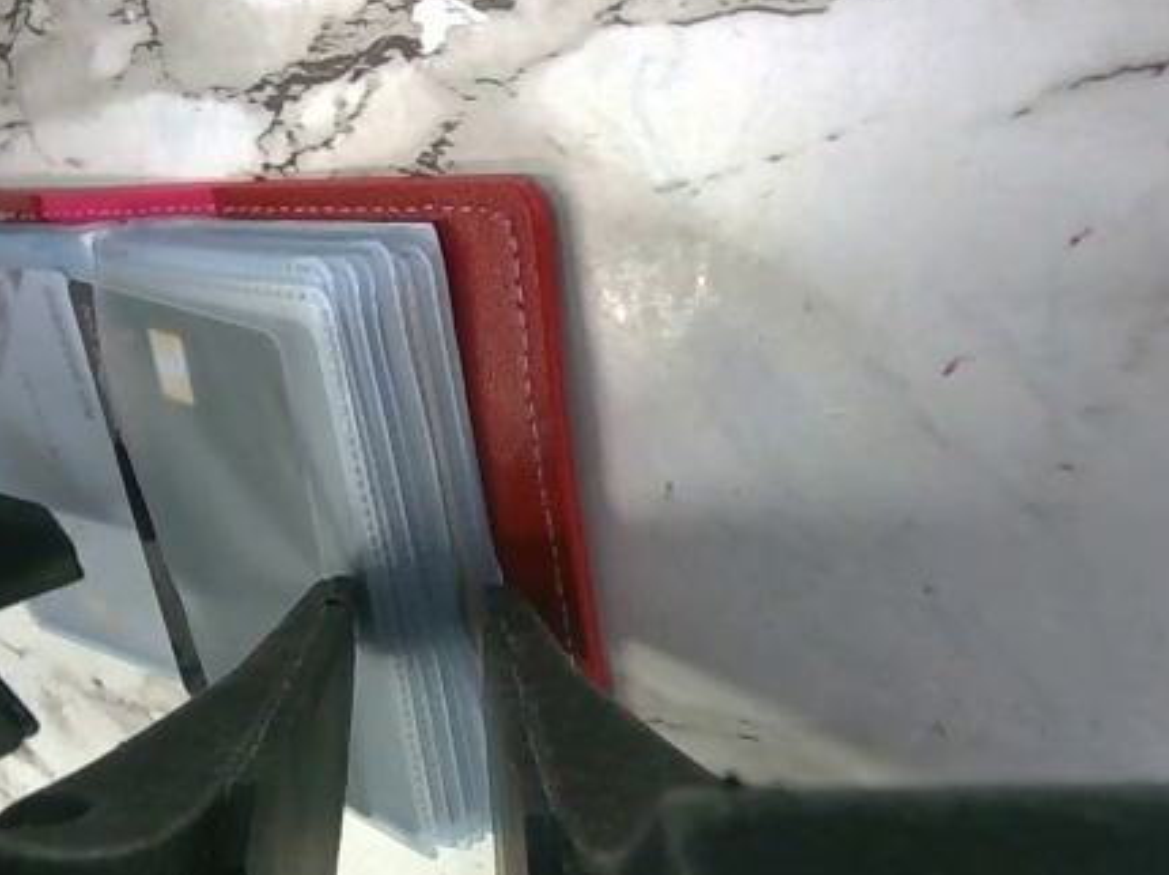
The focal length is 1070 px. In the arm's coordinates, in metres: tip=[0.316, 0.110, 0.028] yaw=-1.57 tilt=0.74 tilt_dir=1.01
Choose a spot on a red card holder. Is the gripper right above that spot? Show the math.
Red card holder: at (493, 221)
Where the gripper would land: (420, 606)
Gap right in the picture: about 0.006 m
Gap up in the picture: about 0.053 m
Picture right, in the arm's axes = (cos(yaw), sin(yaw)) = (cos(-1.57), sin(-1.57)) = (0.001, -1.000)
Picture up, in the arm's axes = (-sin(yaw), cos(yaw)) = (1.000, 0.001)
Move = gap right * picture right + gap up * picture up = 0.006 * (0.001, -1.000) + 0.053 * (1.000, 0.001) = (0.053, -0.006) m
New position = tip + move = (0.316, 0.110) + (0.053, -0.006) = (0.369, 0.104) m
Length of the move = sqrt(0.053^2 + (-0.006)^2) = 0.053 m
Lined up (within 0.02 m)? 0.053 >= 0.02, so no
